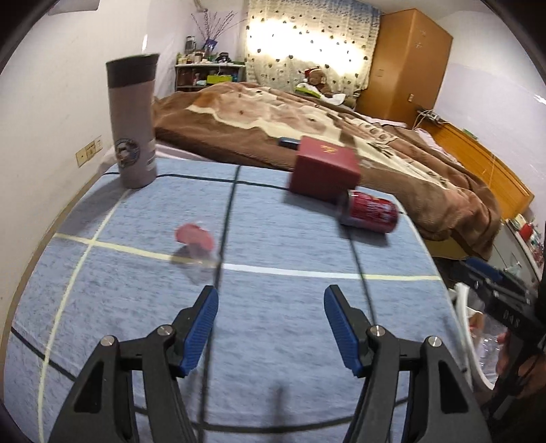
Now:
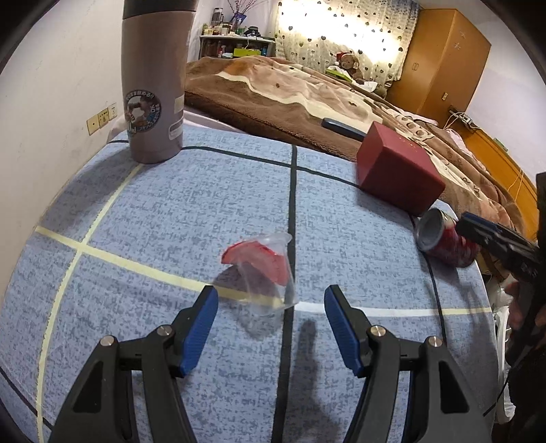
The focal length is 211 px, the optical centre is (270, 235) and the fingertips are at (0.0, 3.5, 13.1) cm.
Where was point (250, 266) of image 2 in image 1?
[194, 244]
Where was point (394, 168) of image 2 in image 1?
[314, 171]
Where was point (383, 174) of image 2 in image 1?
[305, 177]
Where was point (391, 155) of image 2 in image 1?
[308, 161]
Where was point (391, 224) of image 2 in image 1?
[312, 213]
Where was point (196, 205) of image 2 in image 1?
[165, 212]
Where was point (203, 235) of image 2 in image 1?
[169, 229]
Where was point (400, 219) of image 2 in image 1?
[324, 210]
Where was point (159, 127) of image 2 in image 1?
[139, 163]
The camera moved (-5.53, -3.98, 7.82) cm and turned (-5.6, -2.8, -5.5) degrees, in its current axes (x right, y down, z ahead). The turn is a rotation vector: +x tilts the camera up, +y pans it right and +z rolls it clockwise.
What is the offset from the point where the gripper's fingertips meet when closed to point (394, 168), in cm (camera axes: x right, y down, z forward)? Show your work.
Match in image 1: (314, 171)
Lens distortion: too large to triangulate
Depth by eye ≈ 19.1 cm
Right of the camera ≈ 13.4 cm
Down from the camera ≈ -7.3 cm
Offset = (right, down, depth) − fingertips = (13.4, -7.3, 19.1) − (0.0, 3.5, 13.1) = (13.4, -10.8, 6.0) cm
Is that point where the fingertips would close? no
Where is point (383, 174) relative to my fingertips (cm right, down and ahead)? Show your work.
Match in image 1: (305, 177)
Lens distortion: too large to triangulate
Depth by eye ≈ 20.1 cm
Right of the camera ≈ 12.3 cm
Down from the camera ≈ -6.7 cm
Offset = (right, down, depth) − fingertips = (12.3, -6.7, 20.1) − (0.0, 3.5, 13.1) = (12.3, -10.2, 7.0) cm
Is that point where the fingertips would close? no
